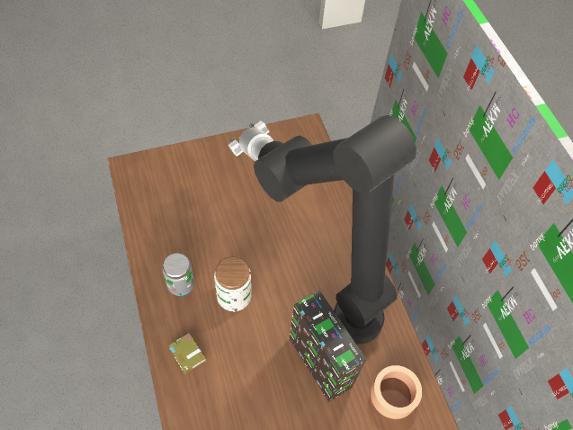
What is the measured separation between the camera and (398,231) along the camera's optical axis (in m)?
1.820

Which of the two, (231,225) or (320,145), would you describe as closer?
(320,145)

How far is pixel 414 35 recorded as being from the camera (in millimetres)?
1426

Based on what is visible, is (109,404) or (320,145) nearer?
(320,145)

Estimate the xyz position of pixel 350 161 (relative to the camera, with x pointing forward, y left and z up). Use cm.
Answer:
(91.1, -9.7, 8.2)

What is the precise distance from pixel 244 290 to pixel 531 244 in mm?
591

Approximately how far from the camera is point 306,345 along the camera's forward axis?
123.5 centimetres

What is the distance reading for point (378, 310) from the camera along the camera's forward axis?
1.228 meters

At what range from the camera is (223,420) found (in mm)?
1245

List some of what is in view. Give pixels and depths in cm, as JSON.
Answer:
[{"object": "box", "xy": [186, 353], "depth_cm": 129.3}, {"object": "jar", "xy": [178, 273], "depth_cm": 130.3}]

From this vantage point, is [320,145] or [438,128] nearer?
[320,145]

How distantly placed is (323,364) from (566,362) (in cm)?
46.6

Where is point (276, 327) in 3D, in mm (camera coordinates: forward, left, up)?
(1356, 22, -256)

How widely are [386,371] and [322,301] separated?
229mm

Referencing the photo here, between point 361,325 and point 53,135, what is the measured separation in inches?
76.63

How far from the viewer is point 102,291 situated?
2287 mm

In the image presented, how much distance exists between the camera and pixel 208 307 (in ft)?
4.510

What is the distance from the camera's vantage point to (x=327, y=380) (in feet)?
3.948
